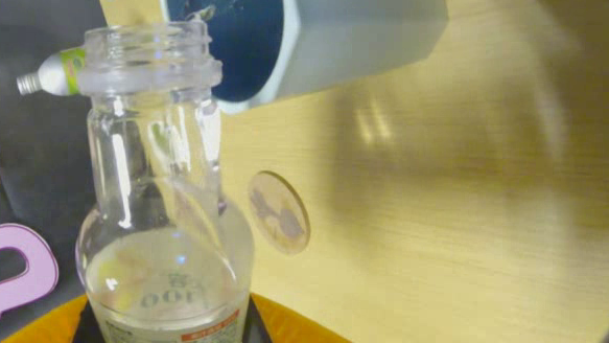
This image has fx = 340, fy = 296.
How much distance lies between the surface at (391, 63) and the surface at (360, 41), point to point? Around 42 mm
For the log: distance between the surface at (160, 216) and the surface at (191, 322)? Around 41 mm
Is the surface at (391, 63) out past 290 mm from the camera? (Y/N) N
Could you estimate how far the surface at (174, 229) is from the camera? Around 91 mm
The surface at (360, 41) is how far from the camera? Around 121 mm
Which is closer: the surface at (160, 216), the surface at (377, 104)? The surface at (160, 216)
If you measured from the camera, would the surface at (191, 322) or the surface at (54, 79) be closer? The surface at (191, 322)
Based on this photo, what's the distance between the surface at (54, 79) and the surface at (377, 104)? Around 343 mm
